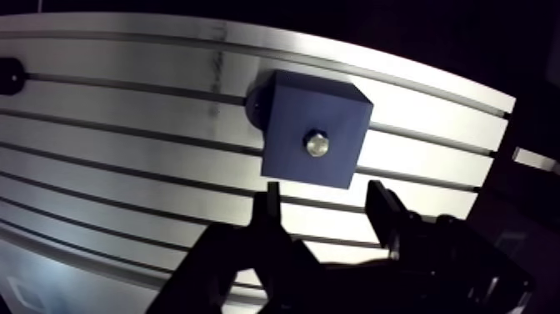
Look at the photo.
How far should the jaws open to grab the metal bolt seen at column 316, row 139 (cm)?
2 cm
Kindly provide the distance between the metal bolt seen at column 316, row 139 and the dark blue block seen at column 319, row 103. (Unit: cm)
3 cm
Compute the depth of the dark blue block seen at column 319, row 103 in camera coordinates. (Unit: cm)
23 cm
